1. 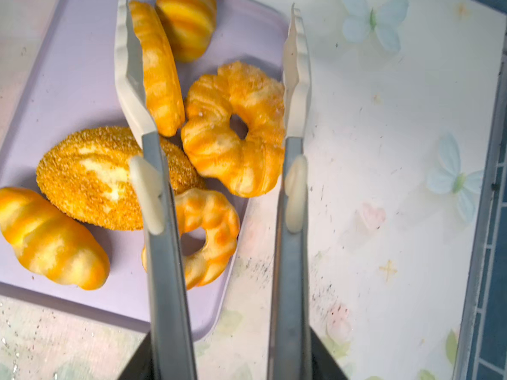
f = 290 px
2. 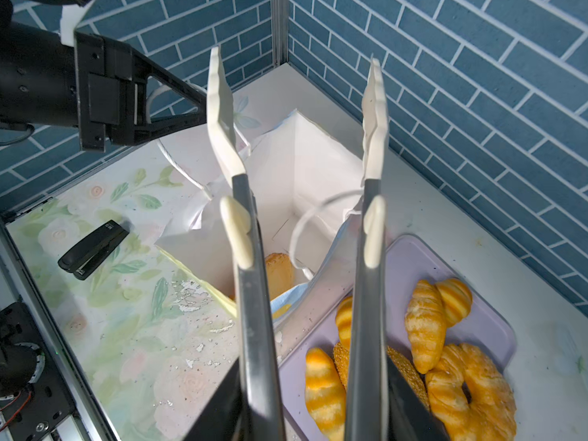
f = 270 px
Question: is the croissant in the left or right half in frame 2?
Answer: right

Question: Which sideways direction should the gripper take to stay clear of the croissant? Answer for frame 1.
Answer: right

